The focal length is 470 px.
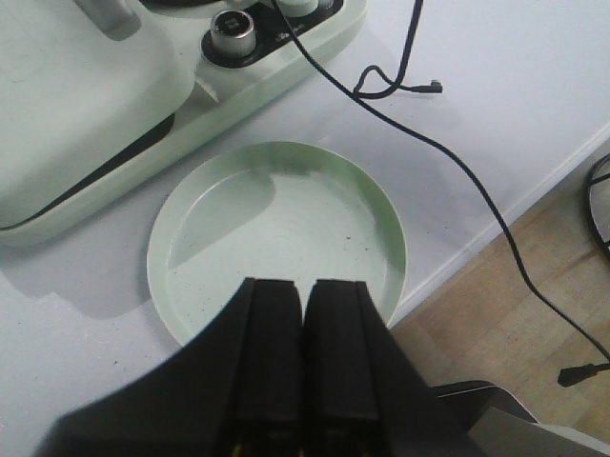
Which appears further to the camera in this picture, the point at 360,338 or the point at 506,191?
the point at 506,191

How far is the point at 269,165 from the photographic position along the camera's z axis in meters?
0.380

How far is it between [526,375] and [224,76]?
1051 millimetres

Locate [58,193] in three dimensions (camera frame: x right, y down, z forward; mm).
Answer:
(-152, -8, 289)

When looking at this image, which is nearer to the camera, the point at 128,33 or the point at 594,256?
the point at 128,33

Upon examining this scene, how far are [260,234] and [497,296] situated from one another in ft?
3.259

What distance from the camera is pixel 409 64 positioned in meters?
0.450

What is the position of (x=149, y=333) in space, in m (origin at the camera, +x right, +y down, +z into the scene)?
(-0.107, 0.087, 0.322)

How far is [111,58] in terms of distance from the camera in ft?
0.935

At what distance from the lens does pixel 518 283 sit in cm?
120.1

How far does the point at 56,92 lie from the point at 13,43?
4.9cm

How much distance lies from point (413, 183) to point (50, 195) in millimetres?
265

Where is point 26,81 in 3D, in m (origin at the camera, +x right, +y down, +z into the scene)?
(-0.167, -0.075, 0.281)

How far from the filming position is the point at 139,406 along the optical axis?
65 mm

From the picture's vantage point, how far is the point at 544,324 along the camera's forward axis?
1.152m

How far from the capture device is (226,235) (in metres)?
0.352

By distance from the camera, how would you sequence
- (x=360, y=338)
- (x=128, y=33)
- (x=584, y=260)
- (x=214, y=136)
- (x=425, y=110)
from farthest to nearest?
(x=584, y=260), (x=425, y=110), (x=214, y=136), (x=128, y=33), (x=360, y=338)

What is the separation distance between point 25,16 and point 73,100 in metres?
0.074

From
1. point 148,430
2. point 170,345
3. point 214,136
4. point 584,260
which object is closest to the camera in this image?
point 148,430

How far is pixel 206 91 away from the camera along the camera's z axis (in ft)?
1.133

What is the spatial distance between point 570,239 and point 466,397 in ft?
1.883

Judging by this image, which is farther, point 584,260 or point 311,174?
point 584,260

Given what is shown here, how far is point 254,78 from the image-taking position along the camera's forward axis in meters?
0.355
